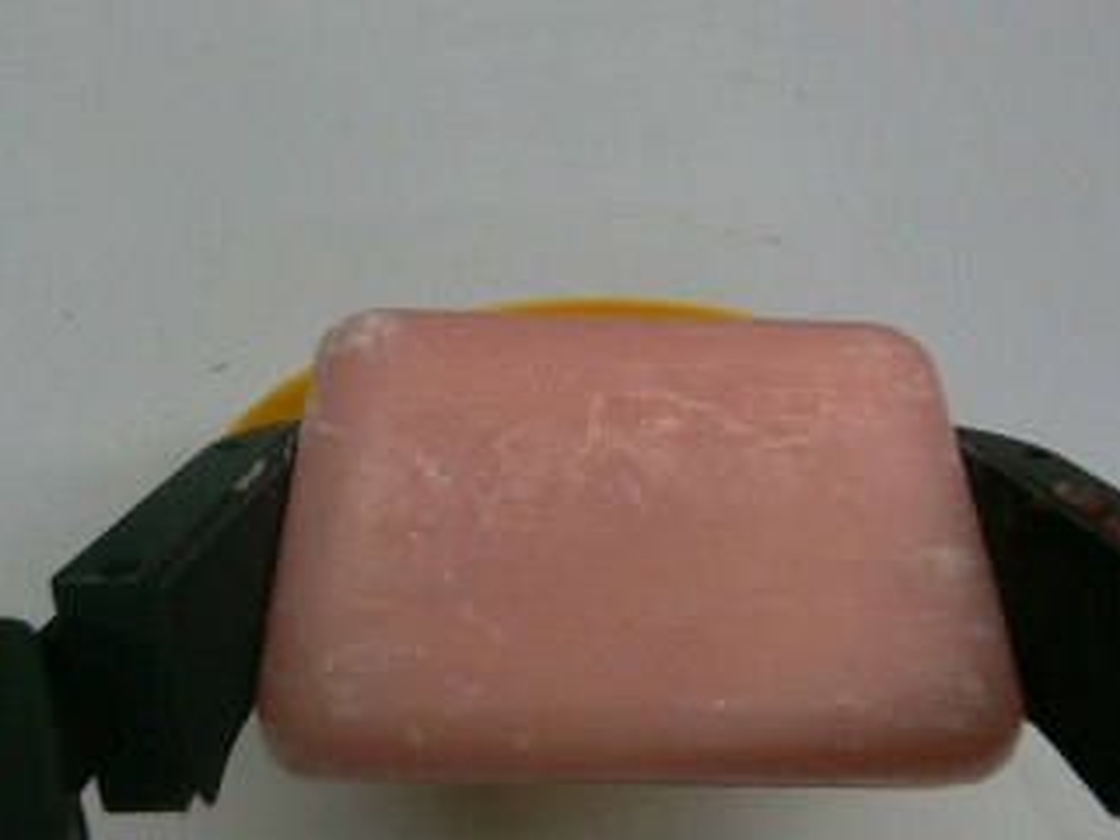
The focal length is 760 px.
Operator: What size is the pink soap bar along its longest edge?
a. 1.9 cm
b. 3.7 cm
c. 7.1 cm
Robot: c.
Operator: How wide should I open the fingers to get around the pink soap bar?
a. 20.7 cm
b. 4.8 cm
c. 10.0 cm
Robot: b.
